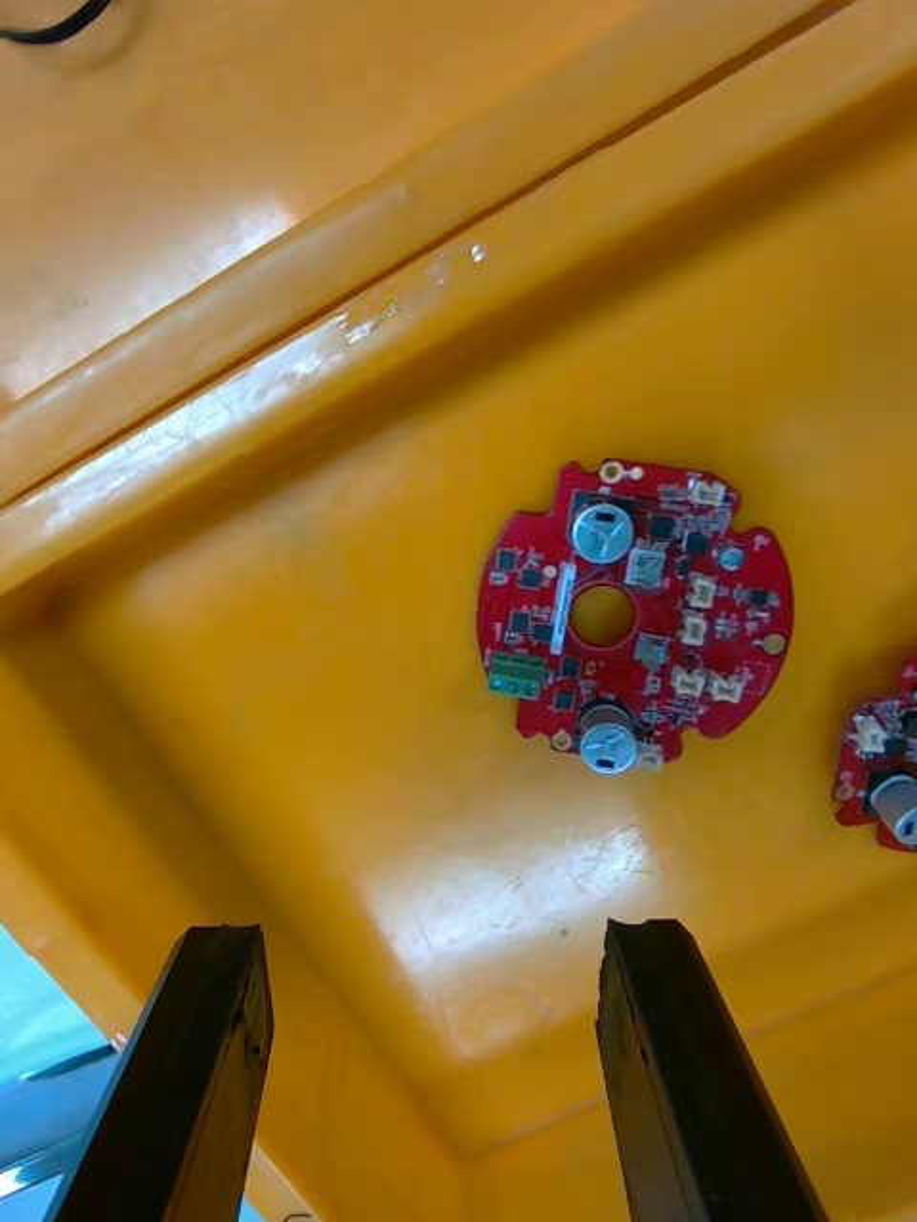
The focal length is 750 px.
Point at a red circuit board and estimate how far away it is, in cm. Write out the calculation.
Position in the image: (736, 642)
Edge pixels: (484, 579), (787, 643)
Span in the image = sqrt((787 - 484)**2 + (643 - 579)**2) = 310 px
True span ~ 9.0 cm
Distance from the camera = focal length * true span / span in the image = 750 * 9.0 / 310 = 21.8 cm
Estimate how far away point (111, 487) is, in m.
0.154
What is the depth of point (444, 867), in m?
0.255
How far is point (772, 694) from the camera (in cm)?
23.9
